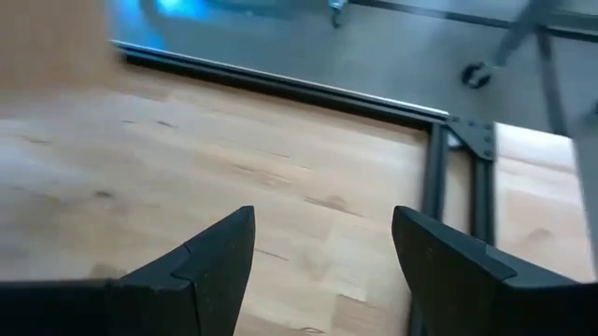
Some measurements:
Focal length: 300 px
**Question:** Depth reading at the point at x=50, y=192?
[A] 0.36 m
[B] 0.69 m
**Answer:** A

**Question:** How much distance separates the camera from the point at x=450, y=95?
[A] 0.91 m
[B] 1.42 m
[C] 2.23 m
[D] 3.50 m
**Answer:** B

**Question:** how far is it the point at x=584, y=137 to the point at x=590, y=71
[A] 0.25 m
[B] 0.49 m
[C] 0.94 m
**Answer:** B

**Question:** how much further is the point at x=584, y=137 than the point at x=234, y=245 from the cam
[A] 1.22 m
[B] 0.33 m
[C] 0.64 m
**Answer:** A

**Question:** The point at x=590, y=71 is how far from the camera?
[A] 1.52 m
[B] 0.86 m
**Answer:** A

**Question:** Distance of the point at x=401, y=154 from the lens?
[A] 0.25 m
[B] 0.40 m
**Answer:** B

